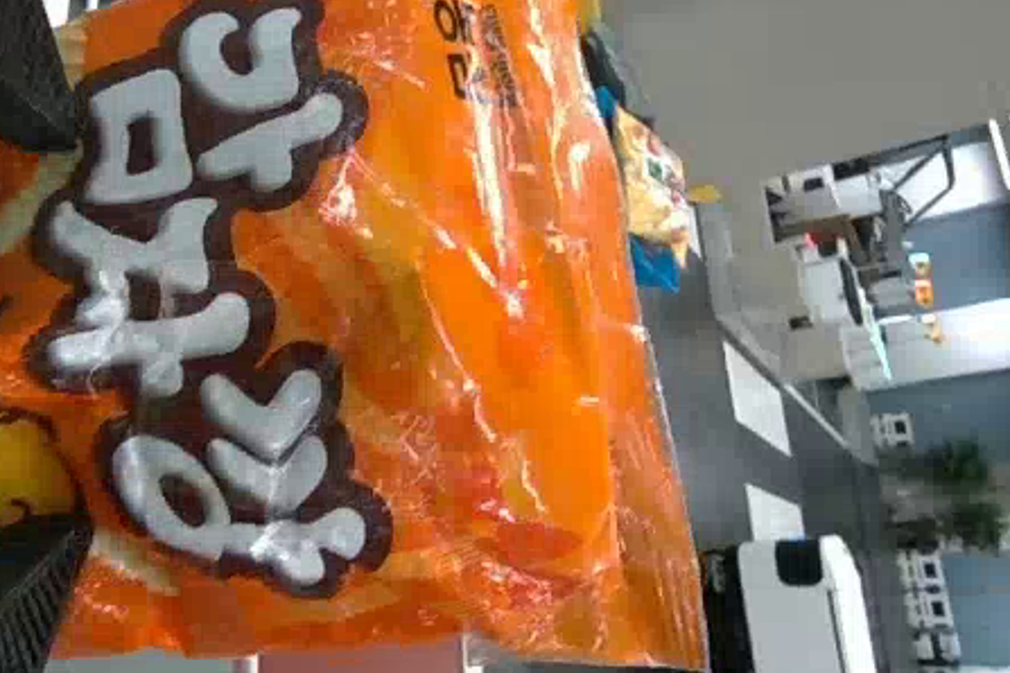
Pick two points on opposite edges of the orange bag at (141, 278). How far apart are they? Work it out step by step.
Actual size ~ 12.6 cm
Edges: (91, 14), (214, 655)
Size in pixels = sqrt((214 - 91)**2 + (655 - 14)**2) = 653 px
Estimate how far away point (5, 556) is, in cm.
14.2
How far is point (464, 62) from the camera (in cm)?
16.1
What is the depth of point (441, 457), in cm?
14.5
